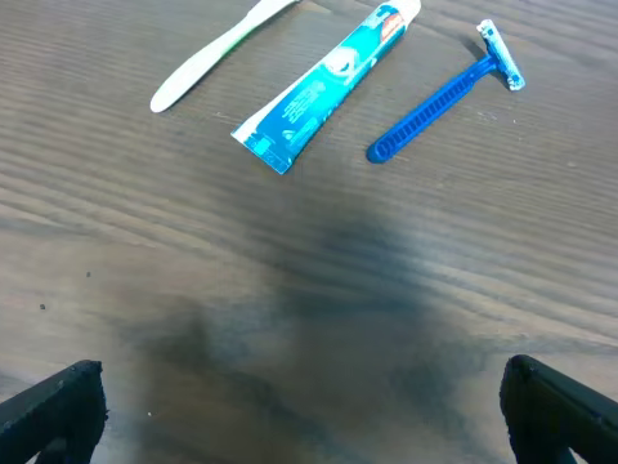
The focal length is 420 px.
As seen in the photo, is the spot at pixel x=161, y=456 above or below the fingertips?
below
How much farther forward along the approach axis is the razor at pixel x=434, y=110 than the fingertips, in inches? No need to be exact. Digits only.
6
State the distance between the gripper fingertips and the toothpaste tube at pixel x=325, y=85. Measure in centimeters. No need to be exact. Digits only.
16
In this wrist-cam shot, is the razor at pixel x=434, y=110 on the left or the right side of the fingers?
right
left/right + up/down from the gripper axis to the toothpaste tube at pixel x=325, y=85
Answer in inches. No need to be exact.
right by 1 and up by 2
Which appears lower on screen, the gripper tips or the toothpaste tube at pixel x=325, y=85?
the gripper tips
